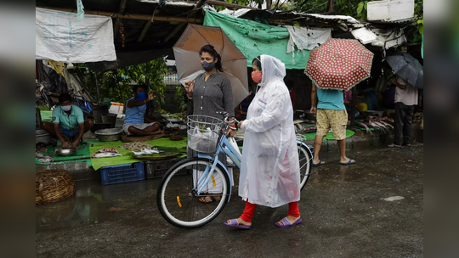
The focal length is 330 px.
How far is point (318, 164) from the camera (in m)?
6.945
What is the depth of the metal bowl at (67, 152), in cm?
626.4
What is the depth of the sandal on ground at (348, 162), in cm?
702.0
